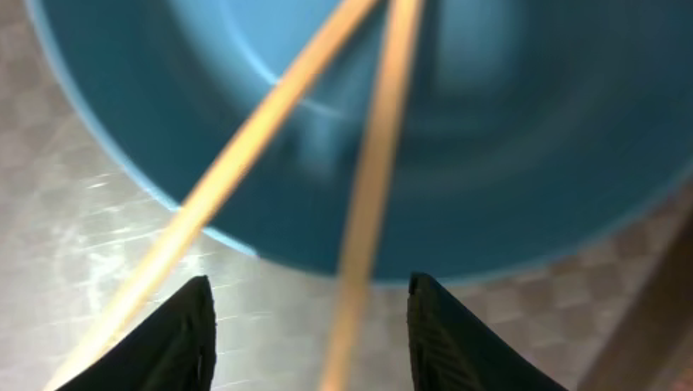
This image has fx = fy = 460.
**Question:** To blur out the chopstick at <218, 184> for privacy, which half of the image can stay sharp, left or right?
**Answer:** right

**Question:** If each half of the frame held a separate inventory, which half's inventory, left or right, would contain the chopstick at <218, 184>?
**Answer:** left

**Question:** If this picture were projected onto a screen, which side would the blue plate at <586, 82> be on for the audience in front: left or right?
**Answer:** right

